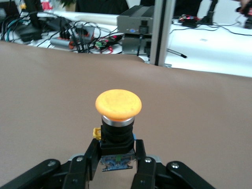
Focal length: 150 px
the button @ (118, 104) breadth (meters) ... 0.04
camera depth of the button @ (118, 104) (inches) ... 5
